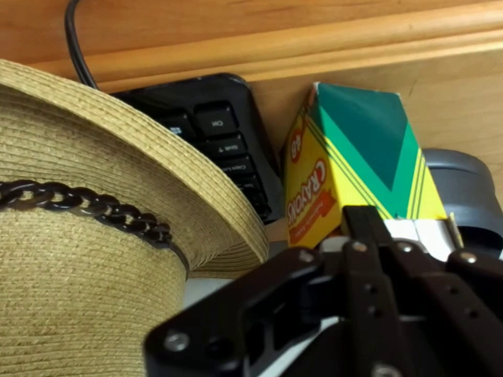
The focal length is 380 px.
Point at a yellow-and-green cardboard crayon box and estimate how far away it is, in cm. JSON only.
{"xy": [355, 156], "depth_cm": 18.9}
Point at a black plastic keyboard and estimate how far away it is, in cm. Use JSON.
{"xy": [227, 138], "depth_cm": 22.0}
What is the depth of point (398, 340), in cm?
7.7
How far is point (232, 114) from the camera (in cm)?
20.8
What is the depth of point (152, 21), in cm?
22.6
